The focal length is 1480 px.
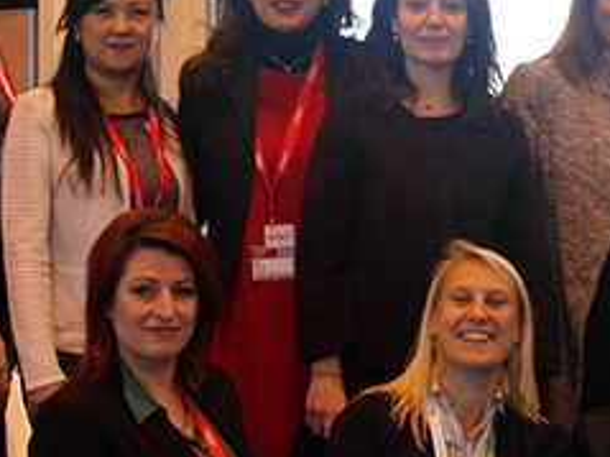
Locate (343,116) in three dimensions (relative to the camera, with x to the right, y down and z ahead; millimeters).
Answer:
(75, -214, 2875)

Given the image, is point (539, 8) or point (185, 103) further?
point (539, 8)

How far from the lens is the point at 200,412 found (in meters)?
2.64

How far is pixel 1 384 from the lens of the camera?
2.83 meters

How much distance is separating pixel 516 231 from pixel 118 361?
0.78 m

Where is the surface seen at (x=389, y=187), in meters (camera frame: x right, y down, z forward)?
(0.16, -0.08, 2.82)

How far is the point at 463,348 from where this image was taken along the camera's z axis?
257cm

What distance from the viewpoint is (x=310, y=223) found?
282 centimetres

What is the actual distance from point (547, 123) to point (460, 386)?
630 mm

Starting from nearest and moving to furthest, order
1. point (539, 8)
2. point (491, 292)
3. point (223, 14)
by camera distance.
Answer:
point (491, 292) < point (223, 14) < point (539, 8)

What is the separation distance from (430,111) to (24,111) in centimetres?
73

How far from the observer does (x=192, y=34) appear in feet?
14.9

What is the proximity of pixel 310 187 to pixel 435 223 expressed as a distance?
242 millimetres

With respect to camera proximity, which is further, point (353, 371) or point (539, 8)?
point (539, 8)

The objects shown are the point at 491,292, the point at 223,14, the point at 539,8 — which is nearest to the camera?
the point at 491,292

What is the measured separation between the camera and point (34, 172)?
278cm

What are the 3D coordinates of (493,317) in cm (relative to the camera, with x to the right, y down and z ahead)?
(32, 15, 255)

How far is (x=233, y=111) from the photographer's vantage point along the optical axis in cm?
296

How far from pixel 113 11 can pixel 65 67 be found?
14 cm

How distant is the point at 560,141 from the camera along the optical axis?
9.62 feet

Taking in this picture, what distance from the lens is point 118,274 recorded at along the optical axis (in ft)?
8.44

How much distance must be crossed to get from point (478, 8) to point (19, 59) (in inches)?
142
